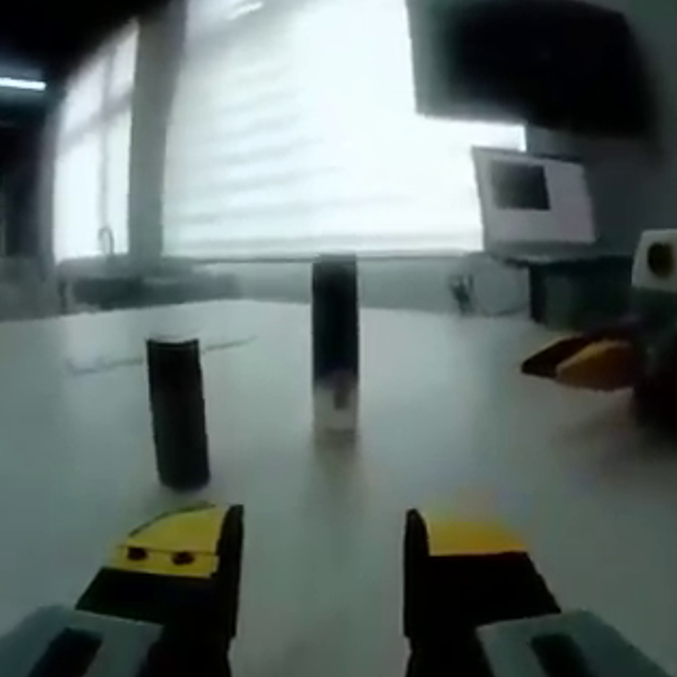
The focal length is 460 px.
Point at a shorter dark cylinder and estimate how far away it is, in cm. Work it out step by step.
Location: (173, 412)
Opposite edges: (152, 416), (204, 412)
Span in the image = sqrt((204 - 152)^2 + (416 - 412)^2) = 52 px
Actual span ≈ 2.8 cm
Distance from the camera = focal length * actual span / span in the image = 460 * 2.8 / 52 = 24.8 cm
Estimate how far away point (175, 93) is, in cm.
230.4
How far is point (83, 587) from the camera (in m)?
0.142
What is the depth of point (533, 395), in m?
0.374
